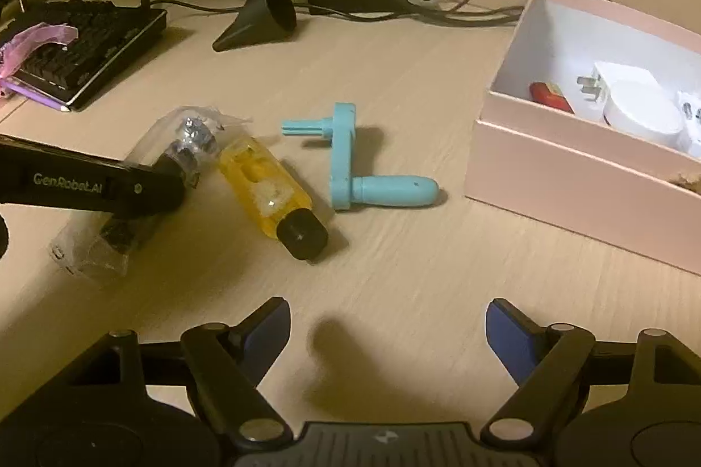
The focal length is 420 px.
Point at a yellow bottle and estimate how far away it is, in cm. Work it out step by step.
Position in the image: (278, 204)
Endpoints: (251, 218), (294, 180)
Size in pixels = √((294 − 251)² + (218 − 180)²) = 57 px
Physical size ≈ 2.8 cm
Distance = focal length × physical size ÷ size in pixels = 420 × 2.8 ÷ 57 = 20.6 cm
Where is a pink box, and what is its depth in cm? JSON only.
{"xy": [562, 169], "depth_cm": 18.4}
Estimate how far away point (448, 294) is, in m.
0.182
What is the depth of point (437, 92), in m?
0.290
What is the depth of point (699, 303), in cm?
17.1
